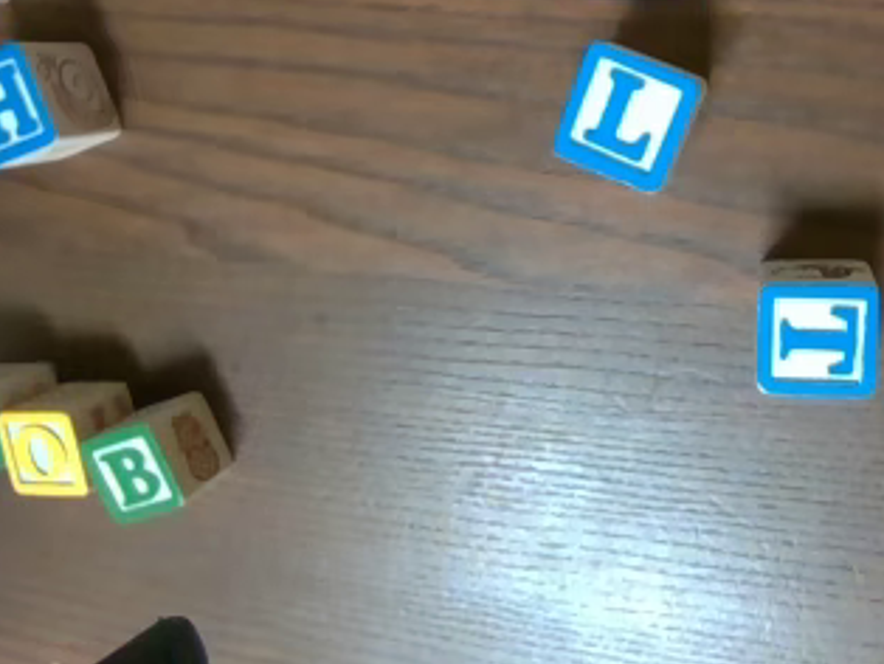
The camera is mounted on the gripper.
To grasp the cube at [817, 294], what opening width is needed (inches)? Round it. ~1 in
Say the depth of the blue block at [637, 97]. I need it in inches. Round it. ~9 in
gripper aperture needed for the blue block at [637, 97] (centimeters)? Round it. ~3 cm
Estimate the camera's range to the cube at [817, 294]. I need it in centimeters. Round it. ~23 cm
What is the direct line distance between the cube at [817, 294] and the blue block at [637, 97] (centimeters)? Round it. ~7 cm
